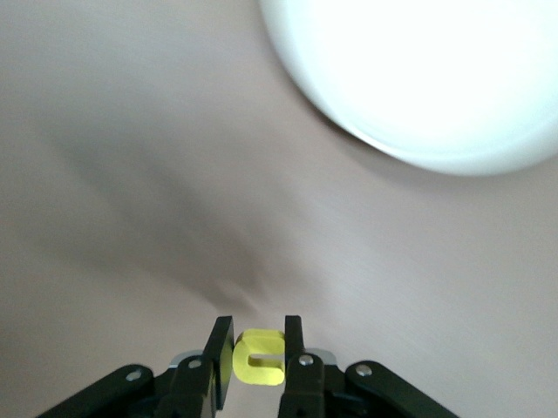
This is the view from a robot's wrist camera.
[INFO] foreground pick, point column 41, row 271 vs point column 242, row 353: point column 242, row 353
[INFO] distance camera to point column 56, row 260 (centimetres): 19.7
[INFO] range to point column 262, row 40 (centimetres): 20.0
